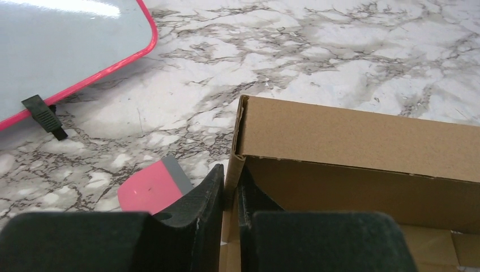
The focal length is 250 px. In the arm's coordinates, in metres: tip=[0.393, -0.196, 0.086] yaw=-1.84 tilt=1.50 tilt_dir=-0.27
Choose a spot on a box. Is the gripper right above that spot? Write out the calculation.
Box: pixel (334, 158)
Where the gripper would land: (230, 169)
Gap right in the image ≈ 0.039 m
Gap up in the image ≈ -0.020 m (as if seen from straight overhead; perspective puts the point's pixel above the landing spot)
Image right, in the arm's axes = (cos(yaw), sin(yaw)) = (cos(-1.84), sin(-1.84)) = (-0.266, -0.964)
Image up, in the arm's axes = (-sin(yaw), cos(yaw)) = (0.964, -0.266)
Move = gap right · image right + gap up · image up = 0.039 · (-0.266, -0.964) + (-0.020) · (0.964, -0.266) = (-0.030, -0.032) m
Target = tip + move = (0.393, -0.196) + (-0.030, -0.032) = (0.363, -0.228) m
Length of the move = √((-0.030)² + (-0.032)²) = 0.044 m
Lined up (within 0.02 m)? 0.044 ≥ 0.02, so no
